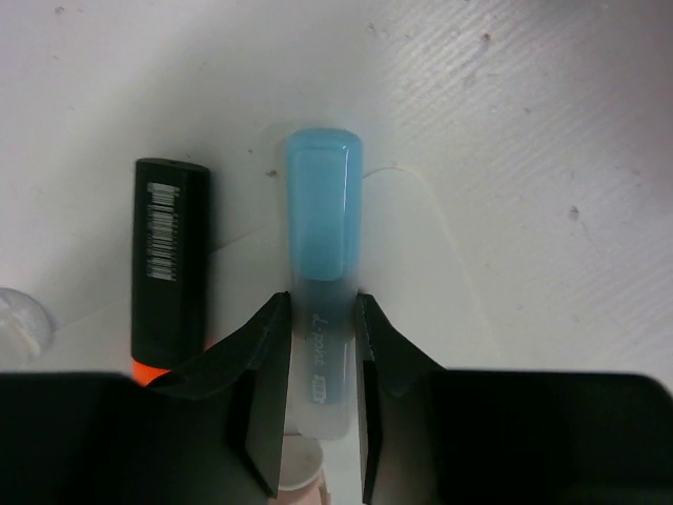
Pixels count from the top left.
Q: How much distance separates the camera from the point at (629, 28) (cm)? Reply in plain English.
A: 11.5cm or so.
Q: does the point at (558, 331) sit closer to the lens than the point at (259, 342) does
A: no
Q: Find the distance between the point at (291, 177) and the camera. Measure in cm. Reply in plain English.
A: Around 12.5cm.
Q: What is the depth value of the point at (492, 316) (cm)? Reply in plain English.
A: Somewhere near 15.2cm.
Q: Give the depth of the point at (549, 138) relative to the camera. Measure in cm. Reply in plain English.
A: Close to 12.7cm.
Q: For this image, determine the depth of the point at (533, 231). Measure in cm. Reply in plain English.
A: It's 13.9cm away.
